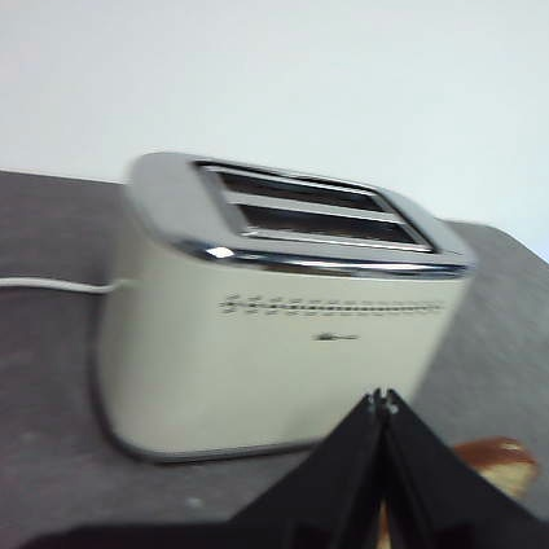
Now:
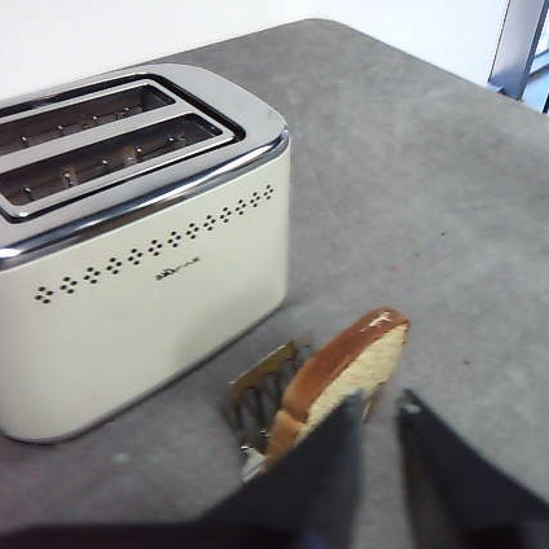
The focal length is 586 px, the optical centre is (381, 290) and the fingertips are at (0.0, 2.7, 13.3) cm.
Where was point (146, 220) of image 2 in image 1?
[336, 279]
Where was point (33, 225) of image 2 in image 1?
[252, 243]
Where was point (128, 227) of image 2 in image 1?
[320, 278]
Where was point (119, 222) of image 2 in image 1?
[315, 271]
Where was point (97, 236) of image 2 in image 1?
[294, 273]
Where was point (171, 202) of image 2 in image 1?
[361, 274]
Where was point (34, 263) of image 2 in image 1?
[237, 271]
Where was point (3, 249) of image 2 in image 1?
[223, 248]
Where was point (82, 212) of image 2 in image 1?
[290, 250]
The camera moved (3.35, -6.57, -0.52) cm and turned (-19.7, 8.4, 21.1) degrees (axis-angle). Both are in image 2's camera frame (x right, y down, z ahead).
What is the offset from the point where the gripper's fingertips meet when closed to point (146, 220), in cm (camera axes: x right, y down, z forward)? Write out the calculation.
Match in image 1: (336, 279)
Lens distortion: small
Corrected for the turn = (336, 279) rotated by (19.7, -8.4, -21.1) degrees = (203, 105)
Parallax in y = 105 - 220 = -115 px
Pixels from centre = 105 - 290 = -185 px
Depth = (focal length · move down - pixels from centre · move ahead) / parallax = (586 · (-6.57) - (-185) · (-0.52)) / (-115) = (-3850.02 - 96.2) / (-115) = -3946.22 / (-115) = 34.3 cm
Right of the camera ≈ -13.6 cm
Down from the camera ≈ -4.1 cm
Offset = (right, down, depth) - fingertips = (-13.6, -4.1, 34.3) - (0.0, 2.7, 13.3) = (-13.6, -6.8, 21.0) cm
Between the fingers? no
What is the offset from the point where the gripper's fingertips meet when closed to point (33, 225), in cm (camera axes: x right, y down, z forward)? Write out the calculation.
Match in image 1: (252, 243)
Lens distortion: small
Corrected for the turn = (252, 243) rotated by (19.7, -8.4, -21.1) degrees = (96, 99)
Parallax in y = 99 - 225 = -126 px
Pixels from centre = 99 - 290 = -191 px
Depth = (focal length · move down - pixels from centre · move ahead) / parallax = (586 · (-6.57) - (-191) · (-0.52)) / (-126) = (-3850.02 - 99.32) / (-126) = -3949.34 / (-126) = 31.3 cm
Right of the camera ≈ -18.4 cm
Down from the camera ≈ -3.4 cm
Offset = (right, down, depth) - fingertips = (-18.4, -3.4, 31.3) - (0.0, 2.7, 13.3) = (-18.4, -6.1, 18.0) cm
Between the fingers? no
